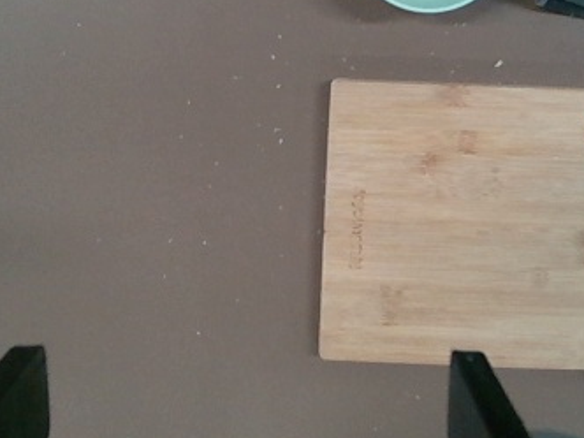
Is the separation between the cutting board at <465, 211> and the tool tip below 23 cm? (Y/N)
N
